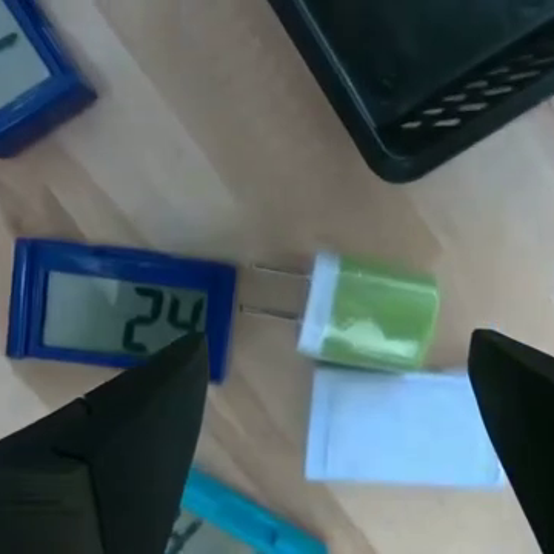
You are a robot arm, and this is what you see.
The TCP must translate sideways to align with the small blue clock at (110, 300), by 68 millimeters left.
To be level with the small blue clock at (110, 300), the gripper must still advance 40 millimeters.
